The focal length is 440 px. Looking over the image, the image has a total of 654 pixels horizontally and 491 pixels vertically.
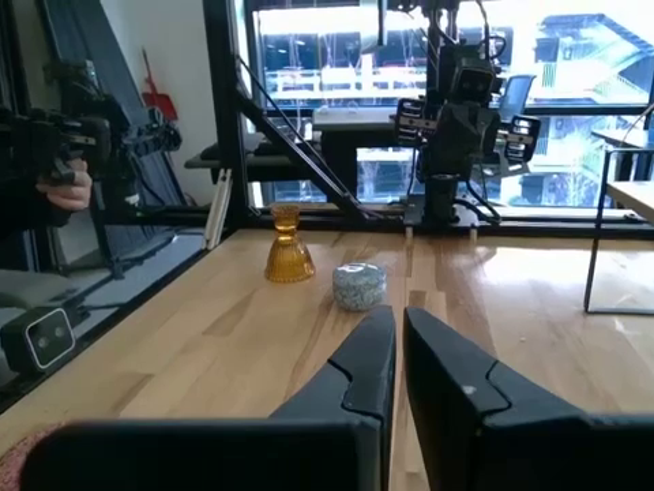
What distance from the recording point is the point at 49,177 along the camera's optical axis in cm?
56.4

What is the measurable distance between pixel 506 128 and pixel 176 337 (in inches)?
18.53

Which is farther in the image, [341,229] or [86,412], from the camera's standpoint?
[341,229]

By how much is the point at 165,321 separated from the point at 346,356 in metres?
0.471

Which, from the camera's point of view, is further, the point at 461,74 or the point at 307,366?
the point at 461,74

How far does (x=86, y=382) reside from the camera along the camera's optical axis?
405mm

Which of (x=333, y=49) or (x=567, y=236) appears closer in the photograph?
(x=567, y=236)

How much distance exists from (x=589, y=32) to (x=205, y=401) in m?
3.899

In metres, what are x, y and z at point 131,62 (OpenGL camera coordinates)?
(-1.532, 1.447, -3.603)

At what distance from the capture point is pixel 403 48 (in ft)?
10.540

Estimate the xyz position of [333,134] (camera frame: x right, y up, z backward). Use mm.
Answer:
(20, 293, -1171)

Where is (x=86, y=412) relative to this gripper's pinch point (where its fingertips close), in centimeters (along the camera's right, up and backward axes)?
(-21.1, -11.5, -25.9)

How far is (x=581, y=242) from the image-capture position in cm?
67.4

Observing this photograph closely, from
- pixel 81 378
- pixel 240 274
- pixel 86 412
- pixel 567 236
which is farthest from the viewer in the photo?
pixel 567 236

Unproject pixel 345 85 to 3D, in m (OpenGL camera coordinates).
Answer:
(0.150, 1.229, -3.387)

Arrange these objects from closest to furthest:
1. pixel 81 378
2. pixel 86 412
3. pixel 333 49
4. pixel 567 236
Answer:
pixel 86 412 < pixel 81 378 < pixel 567 236 < pixel 333 49

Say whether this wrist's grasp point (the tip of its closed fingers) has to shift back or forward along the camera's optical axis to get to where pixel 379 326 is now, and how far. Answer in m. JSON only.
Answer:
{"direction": "back", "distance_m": 0.018}

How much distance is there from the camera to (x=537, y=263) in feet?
1.980

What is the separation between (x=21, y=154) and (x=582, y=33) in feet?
12.462

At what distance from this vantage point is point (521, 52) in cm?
329.0

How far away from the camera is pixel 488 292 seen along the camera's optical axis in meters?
0.531

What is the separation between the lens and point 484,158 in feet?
1.921

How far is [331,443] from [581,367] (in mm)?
428

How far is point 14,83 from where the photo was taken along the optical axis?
2.766 m

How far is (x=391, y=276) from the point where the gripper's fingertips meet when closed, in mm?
487

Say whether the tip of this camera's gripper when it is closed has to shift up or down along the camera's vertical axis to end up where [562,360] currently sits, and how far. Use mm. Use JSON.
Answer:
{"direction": "down", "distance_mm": 88}

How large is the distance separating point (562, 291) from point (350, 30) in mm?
3204
